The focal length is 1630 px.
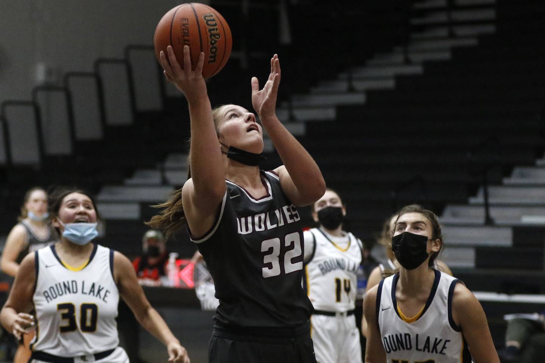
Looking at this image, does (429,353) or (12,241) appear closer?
(429,353)

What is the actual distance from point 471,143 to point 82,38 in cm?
821

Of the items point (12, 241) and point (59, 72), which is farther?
point (59, 72)

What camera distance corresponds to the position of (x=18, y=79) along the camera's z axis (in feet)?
83.3

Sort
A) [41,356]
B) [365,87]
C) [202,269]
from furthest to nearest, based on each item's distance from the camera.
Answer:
[365,87] > [202,269] > [41,356]

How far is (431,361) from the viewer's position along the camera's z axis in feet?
23.6

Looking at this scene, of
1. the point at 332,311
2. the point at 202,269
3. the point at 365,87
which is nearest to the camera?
the point at 332,311

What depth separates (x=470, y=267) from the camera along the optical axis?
60.4 ft

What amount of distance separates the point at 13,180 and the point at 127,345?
9490 millimetres

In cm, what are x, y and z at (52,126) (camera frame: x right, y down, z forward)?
(-351, -88, 2609)

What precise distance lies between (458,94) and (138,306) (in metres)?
13.9

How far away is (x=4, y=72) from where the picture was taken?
25.2 m

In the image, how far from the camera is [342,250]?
12.4 meters

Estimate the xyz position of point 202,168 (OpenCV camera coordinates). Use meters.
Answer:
(-0.24, -0.04, 5.57)

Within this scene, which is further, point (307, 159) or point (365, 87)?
point (365, 87)

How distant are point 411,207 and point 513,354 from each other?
19.6 ft

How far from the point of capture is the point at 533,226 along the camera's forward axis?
1828 centimetres

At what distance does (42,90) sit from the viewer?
84.0 ft

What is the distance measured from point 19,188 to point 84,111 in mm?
2605

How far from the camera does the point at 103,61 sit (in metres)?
25.9

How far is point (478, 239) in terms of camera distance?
62.8ft

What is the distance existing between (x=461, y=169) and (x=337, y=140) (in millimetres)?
2807

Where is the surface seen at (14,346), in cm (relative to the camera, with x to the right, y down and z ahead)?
(-286, 182, 1809)
